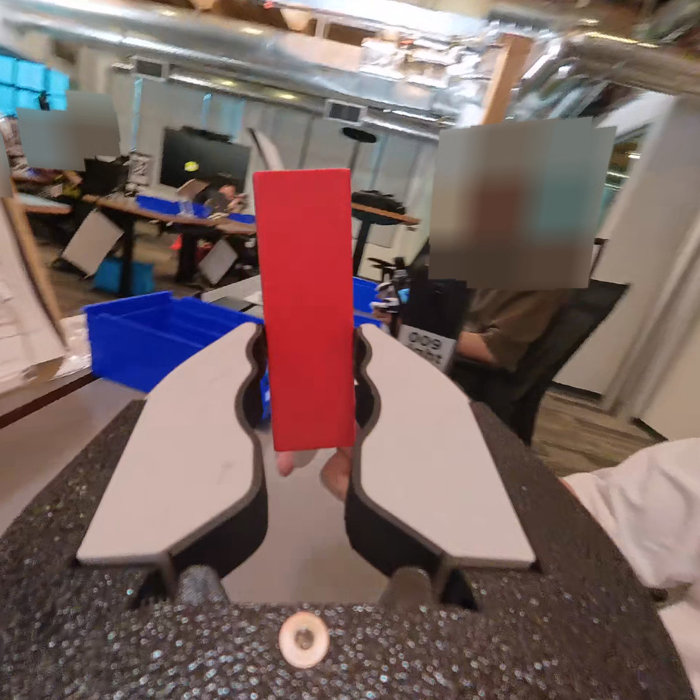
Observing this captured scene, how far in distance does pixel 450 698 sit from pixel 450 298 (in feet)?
0.855

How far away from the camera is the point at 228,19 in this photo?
4.692 meters

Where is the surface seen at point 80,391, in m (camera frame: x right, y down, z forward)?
(-0.375, 0.058, 0.513)

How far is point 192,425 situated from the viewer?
0.268 ft

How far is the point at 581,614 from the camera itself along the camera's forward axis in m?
0.058

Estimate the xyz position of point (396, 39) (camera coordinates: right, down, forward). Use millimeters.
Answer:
(459, -3463, 4747)

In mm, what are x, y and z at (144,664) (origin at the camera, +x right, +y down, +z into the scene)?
(-24, 37, 43)

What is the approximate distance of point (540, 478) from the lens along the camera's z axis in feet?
0.257

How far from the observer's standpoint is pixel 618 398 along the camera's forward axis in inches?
149.53

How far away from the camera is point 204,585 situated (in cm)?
5.4

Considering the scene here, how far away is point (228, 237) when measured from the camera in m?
4.535

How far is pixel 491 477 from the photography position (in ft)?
0.253

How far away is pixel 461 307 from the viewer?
290mm
